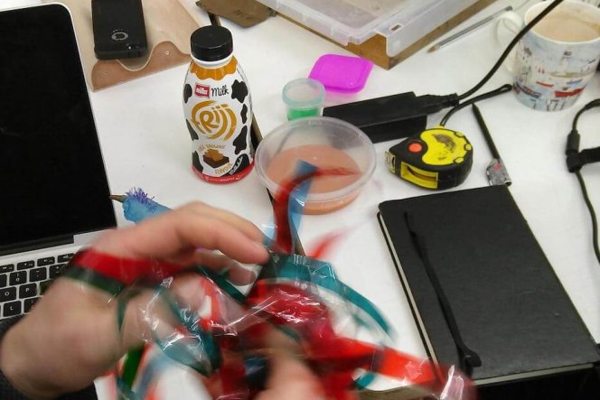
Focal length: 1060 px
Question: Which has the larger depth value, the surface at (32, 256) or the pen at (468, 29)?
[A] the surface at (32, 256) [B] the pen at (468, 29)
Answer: B

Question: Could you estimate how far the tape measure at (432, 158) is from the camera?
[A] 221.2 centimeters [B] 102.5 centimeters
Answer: B

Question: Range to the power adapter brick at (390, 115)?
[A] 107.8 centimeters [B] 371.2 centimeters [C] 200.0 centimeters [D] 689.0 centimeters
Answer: A

